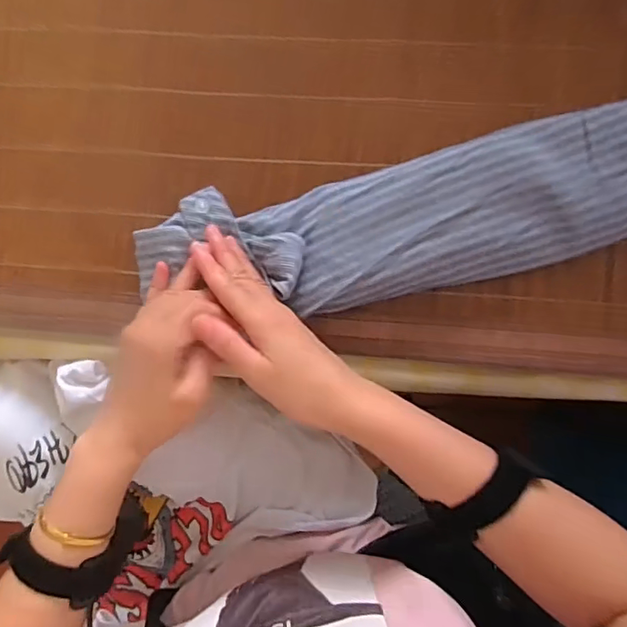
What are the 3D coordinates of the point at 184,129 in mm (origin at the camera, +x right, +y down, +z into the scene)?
(-108, -152, 411)

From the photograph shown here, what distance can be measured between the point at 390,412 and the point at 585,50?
12.65 inches

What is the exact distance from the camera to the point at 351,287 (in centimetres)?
39.3

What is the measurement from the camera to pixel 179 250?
1.204ft

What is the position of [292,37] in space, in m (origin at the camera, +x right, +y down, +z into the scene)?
(-0.019, -0.225, 0.415)

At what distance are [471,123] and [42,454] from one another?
1.471 feet

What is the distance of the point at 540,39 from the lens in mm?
414

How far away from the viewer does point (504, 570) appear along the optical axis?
13.99 inches

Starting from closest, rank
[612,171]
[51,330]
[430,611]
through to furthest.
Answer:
[430,611] < [612,171] < [51,330]

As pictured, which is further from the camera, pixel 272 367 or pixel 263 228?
pixel 263 228

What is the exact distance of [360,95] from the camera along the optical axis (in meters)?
0.414

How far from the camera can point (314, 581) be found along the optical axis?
0.371 m

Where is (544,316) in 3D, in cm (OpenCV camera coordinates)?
(17.4, 0.2, 41.9)

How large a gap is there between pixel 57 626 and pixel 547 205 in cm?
45.6

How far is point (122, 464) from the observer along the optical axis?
0.345 m

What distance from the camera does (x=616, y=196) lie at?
1.254 feet

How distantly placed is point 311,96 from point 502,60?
147 mm

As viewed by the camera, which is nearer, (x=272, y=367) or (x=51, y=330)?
(x=272, y=367)

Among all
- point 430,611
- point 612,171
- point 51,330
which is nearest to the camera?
point 430,611

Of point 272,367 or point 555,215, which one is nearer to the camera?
point 272,367

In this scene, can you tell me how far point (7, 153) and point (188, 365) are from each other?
9.85 inches

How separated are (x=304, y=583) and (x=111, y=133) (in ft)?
1.243

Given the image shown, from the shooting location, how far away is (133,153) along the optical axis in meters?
0.408
